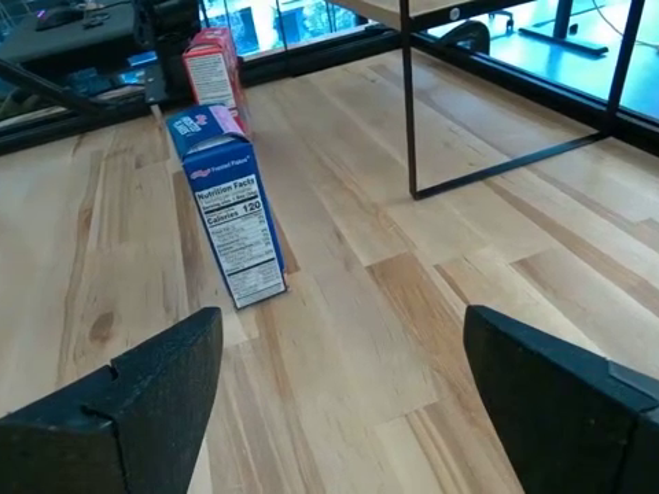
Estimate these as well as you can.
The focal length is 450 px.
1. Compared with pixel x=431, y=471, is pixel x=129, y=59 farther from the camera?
yes
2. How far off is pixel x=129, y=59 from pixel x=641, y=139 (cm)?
95.1
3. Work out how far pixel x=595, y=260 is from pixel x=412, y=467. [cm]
19.4
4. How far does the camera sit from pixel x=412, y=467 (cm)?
21.9
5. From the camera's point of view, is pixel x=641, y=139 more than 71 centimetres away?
no
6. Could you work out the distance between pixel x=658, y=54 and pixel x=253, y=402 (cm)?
333.6
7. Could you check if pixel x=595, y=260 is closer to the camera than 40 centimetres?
yes
